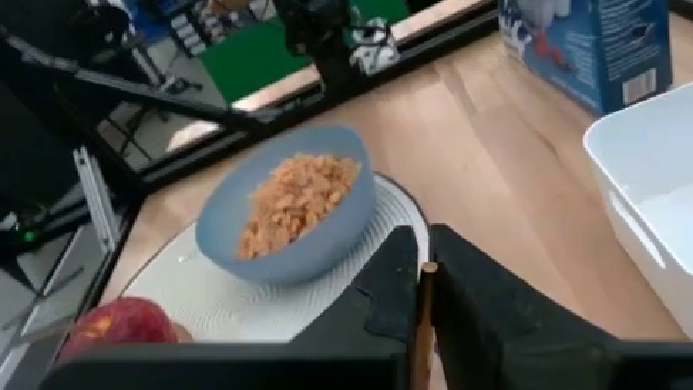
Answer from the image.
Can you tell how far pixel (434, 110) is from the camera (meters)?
About 0.53 meters
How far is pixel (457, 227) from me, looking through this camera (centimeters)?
About 38 centimeters
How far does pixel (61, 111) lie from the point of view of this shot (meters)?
About 0.63 meters
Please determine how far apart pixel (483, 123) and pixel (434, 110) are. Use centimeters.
About 7 centimeters
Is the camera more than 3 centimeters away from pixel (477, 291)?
Yes
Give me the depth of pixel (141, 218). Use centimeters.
About 67 centimeters
